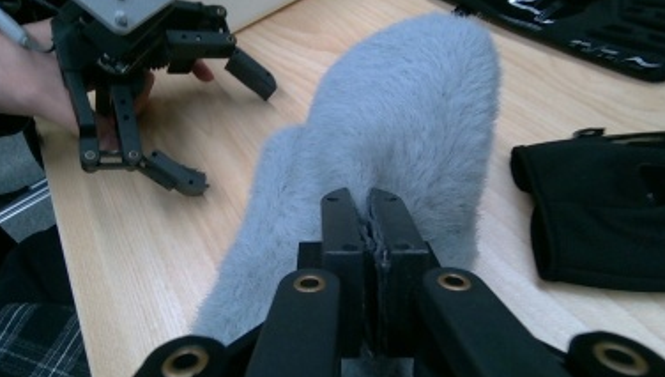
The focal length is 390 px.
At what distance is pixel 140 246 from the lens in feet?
0.79

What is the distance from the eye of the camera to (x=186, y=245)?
236 millimetres

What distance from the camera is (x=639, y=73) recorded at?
0.819 ft

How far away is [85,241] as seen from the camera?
25.0 centimetres

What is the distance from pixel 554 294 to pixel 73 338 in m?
0.32

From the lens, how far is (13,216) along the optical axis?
114.6 centimetres

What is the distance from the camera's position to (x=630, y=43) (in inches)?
9.97

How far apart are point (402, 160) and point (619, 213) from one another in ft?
0.44

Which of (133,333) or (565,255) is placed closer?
(565,255)

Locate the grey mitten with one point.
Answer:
[404, 94]

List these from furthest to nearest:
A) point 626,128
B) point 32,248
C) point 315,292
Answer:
1. point 32,248
2. point 626,128
3. point 315,292

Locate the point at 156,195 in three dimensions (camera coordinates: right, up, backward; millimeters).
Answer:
(-122, -5, -263)

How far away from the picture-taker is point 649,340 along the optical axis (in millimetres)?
169

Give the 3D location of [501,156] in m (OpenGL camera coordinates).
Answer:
(0.103, 0.019, -0.237)

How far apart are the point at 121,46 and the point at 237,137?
0.10 meters

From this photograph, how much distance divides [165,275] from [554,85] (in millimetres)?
280

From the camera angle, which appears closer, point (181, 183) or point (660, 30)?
point (181, 183)

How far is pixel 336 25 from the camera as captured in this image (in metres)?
0.35
